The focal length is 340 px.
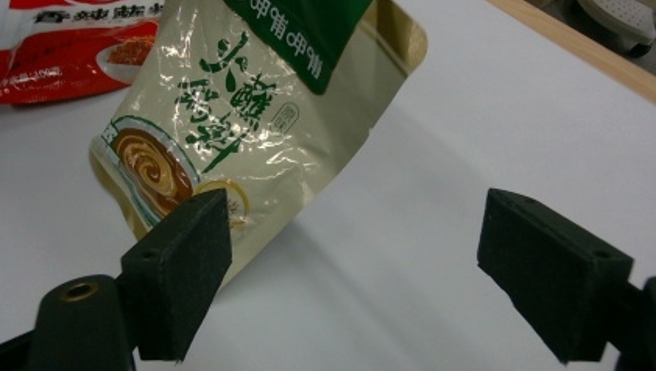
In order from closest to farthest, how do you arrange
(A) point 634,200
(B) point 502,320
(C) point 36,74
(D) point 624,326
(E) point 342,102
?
(D) point 624,326 → (E) point 342,102 → (B) point 502,320 → (C) point 36,74 → (A) point 634,200

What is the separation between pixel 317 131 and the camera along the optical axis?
14.7cm

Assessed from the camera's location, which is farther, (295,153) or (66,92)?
(66,92)

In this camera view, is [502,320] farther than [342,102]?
Yes

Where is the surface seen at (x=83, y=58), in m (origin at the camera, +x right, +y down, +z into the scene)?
(-0.170, -0.088, 0.232)

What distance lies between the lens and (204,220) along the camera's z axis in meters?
0.075

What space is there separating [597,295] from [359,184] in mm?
166

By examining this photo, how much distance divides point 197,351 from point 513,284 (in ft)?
0.486

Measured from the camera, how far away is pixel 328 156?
148 mm

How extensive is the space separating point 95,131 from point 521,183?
0.980 feet

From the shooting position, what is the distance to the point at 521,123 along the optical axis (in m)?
0.276

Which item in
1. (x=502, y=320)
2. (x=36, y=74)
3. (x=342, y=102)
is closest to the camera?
(x=342, y=102)

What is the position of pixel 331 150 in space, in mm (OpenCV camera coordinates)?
(1, -15, 147)

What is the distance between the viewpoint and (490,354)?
0.589 ft

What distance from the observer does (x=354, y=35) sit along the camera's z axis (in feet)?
0.392

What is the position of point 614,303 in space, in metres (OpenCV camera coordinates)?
(0.056, 0.023, 0.066)

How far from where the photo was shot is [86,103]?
0.238m

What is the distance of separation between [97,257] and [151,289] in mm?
158

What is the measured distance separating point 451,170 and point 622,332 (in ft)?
0.608

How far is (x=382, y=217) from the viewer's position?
21.6cm

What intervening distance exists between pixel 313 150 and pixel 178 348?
0.100 m

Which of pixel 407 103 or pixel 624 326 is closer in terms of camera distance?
pixel 624 326

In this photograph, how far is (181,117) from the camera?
0.162 meters
